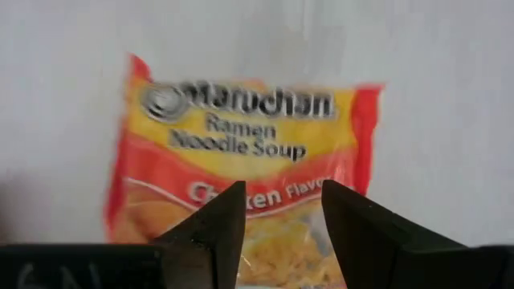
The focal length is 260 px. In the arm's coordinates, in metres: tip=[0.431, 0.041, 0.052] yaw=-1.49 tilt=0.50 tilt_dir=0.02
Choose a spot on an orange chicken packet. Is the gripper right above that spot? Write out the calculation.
Orange chicken packet: at (250, 161)
Spot straight below the gripper: (276, 188)
Error right in the image ≈ -0.014 m
Error up in the image ≈ 0.014 m
Image right, in the arm's axes = (cos(yaw), sin(yaw)) = (cos(-1.49), sin(-1.49)) = (0.081, -0.997)
Image up, in the arm's axes = (-sin(yaw), cos(yaw)) = (0.997, 0.081)
Move = error right × image right + error up × image up = -0.014 × (0.081, -0.997) + 0.014 × (0.997, 0.081) = (0.013, 0.015) m
Goal = tip + move = (0.431, 0.041) + (0.013, 0.015) = (0.444, 0.056) m
Length of the move = √(0.013² + 0.015²) = 0.01985 m
Lined up (within 0.02 m)? 0.01985 < 0.02, so yes
